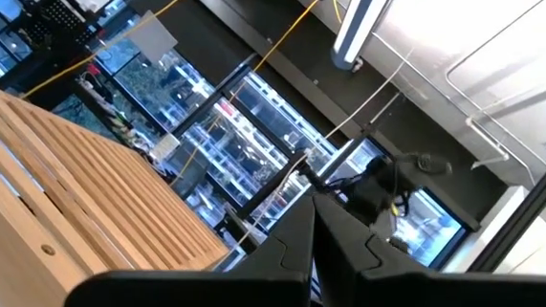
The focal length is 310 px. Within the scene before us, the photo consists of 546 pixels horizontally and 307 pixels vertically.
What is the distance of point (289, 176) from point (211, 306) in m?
1.348

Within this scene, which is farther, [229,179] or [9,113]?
[229,179]

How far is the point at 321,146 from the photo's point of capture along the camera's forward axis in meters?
3.601

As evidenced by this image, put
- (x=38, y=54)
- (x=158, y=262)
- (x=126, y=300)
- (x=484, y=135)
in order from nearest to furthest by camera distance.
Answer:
1. (x=126, y=300)
2. (x=158, y=262)
3. (x=38, y=54)
4. (x=484, y=135)

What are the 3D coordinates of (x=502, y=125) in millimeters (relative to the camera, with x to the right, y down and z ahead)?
(2321, -281, 3049)

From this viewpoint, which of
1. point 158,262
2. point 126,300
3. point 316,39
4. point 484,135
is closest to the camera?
point 126,300

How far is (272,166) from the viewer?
11.541 feet

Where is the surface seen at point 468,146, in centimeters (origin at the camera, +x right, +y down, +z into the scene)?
(232.2, -8.0, 360.7)

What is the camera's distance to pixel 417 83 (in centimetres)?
343.7

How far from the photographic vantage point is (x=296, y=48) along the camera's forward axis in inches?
147.81

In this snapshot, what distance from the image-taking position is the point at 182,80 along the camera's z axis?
3616mm

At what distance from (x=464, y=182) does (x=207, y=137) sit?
3.046m

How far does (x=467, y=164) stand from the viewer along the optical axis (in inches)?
142.73

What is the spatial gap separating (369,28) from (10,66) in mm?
3142

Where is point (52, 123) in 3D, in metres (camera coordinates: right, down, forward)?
(-0.244, -0.033, 0.344)

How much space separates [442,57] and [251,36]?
2090 mm

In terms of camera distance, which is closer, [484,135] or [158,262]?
[158,262]

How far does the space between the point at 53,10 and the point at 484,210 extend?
177.89 inches

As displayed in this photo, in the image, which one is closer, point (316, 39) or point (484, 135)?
point (484, 135)

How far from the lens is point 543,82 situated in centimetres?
244.4

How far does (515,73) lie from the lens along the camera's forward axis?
2.545 metres

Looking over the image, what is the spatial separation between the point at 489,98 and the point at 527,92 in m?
0.348

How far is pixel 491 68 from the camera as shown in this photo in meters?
2.670
